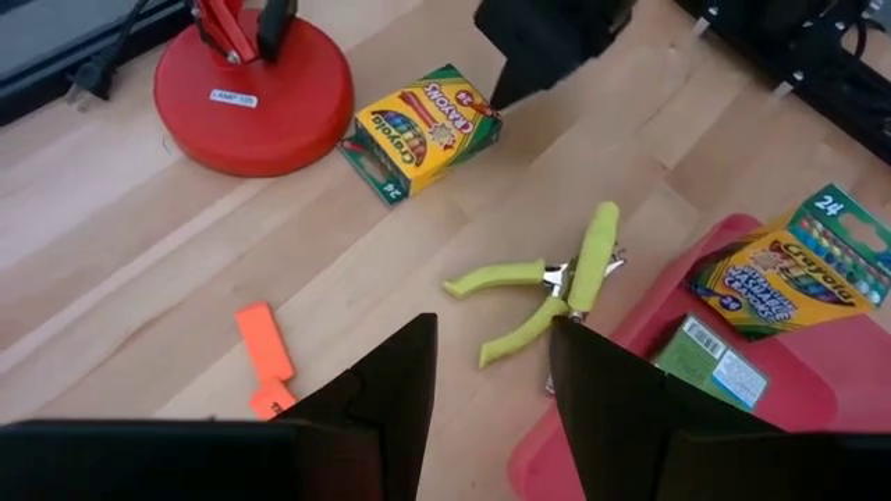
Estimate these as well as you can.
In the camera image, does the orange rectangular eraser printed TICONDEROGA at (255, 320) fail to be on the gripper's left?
no
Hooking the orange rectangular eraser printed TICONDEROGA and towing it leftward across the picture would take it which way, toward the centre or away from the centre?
away from the centre
